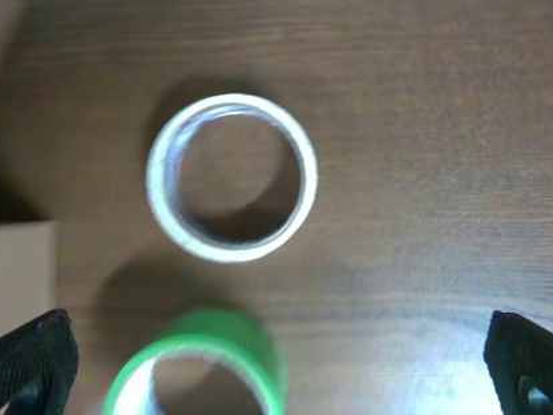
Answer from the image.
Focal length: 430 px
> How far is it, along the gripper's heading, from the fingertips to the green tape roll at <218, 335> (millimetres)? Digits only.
94
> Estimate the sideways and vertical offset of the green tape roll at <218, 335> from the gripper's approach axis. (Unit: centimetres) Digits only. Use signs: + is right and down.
(-3.4, 9.6)
